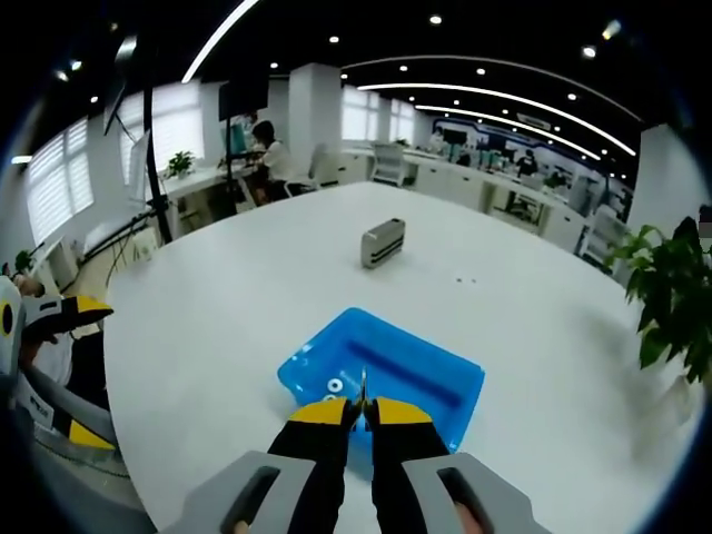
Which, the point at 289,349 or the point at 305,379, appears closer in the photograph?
the point at 305,379

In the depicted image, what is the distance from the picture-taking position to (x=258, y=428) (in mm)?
191

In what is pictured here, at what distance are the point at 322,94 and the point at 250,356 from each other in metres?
4.393

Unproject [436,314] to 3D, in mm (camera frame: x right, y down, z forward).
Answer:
(119, 46, 346)

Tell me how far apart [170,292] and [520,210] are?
522.1 centimetres

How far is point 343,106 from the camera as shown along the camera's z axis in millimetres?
4159

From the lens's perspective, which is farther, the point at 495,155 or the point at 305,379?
the point at 495,155

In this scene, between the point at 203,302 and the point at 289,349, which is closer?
the point at 289,349

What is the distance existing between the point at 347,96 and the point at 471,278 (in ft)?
18.381

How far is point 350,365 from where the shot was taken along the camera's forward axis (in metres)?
0.265

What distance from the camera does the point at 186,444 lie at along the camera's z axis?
0.504 feet

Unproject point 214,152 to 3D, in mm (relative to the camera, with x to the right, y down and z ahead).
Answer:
(-2505, -2277, 3046)

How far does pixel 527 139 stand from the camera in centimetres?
344.6

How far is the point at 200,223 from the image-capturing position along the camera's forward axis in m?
2.318

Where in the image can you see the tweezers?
(363, 388)

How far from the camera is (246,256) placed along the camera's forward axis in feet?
1.522

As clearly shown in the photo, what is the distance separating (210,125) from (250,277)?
425.7 cm

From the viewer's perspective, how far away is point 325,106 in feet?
10.675
